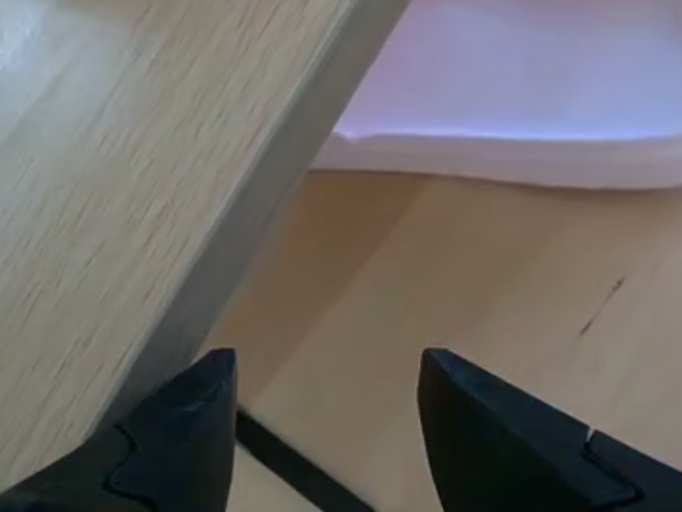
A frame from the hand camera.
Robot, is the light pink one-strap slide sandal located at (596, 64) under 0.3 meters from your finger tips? yep
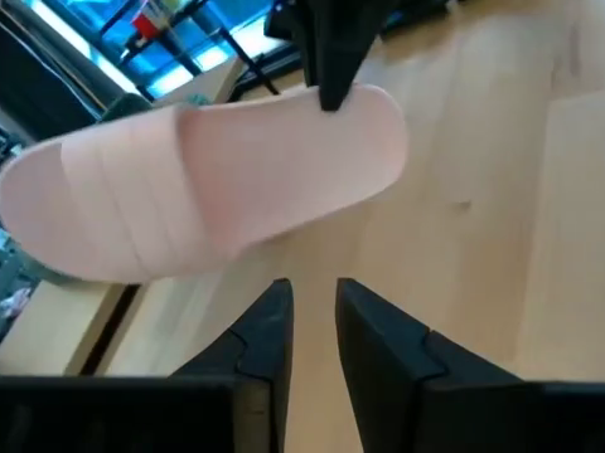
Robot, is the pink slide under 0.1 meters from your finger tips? nope
